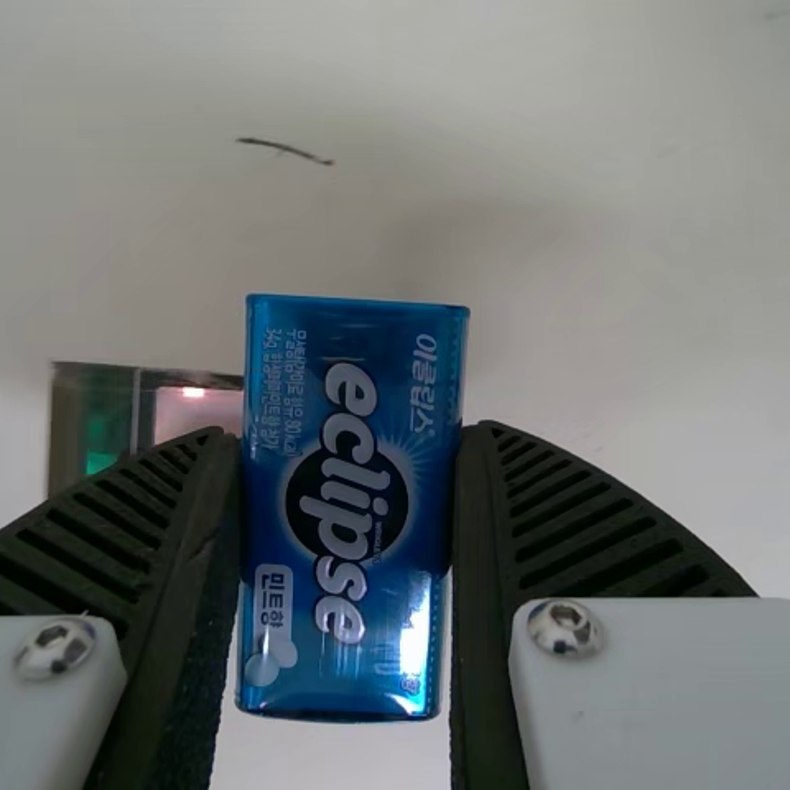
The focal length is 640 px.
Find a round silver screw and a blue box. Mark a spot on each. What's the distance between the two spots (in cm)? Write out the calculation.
Round silver screw: at (55, 649), depth: about 6.4 cm
Blue box: at (354, 382), depth: about 11.3 cm
Difference in the image plane: about 3.8 cm
Depth difference = 11.3 - 6.4 = 4.9 cm
Total distance = sqrt(difference in the image plane^2 + depth difference^2) = sqrt(3.8^2 + 4.9^2) = 6.2 cm
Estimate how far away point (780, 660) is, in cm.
6.2
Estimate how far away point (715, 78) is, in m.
0.17
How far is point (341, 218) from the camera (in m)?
0.16
